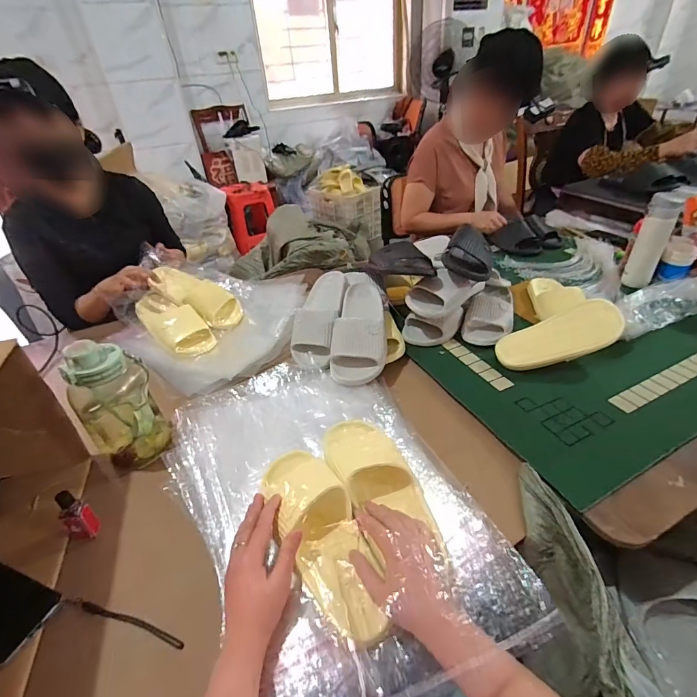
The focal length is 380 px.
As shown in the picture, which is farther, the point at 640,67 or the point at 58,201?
the point at 640,67

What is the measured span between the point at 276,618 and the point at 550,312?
812 millimetres

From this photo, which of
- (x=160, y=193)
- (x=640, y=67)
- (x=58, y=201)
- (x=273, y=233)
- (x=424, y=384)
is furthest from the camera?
(x=160, y=193)

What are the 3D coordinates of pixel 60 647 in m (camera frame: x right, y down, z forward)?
(-0.335, 0.350, 0.452)

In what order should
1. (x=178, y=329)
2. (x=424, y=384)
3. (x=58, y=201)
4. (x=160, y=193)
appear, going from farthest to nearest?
(x=160, y=193)
(x=58, y=201)
(x=178, y=329)
(x=424, y=384)

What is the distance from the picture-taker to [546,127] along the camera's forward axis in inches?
76.20

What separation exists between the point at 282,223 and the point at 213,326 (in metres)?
0.59

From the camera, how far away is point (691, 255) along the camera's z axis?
0.96 meters

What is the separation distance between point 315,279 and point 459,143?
31.27 inches

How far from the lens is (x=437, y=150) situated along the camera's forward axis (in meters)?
1.29

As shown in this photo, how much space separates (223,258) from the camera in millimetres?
2548

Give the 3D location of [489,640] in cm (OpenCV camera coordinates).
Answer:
(13.1, 27.0, 35.2)

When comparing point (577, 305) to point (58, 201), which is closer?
point (577, 305)

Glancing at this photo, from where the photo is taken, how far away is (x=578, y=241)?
1.28 metres

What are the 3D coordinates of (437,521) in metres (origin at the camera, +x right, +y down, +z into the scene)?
(0.121, 0.236, 0.519)

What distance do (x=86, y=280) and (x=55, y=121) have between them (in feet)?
1.24

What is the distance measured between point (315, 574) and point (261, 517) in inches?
3.76

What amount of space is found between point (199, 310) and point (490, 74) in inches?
44.93

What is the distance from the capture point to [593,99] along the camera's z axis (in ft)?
5.70

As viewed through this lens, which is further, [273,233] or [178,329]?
[273,233]

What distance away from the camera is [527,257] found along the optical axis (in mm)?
1235

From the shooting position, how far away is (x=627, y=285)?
101.6cm

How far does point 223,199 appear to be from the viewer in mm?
2446
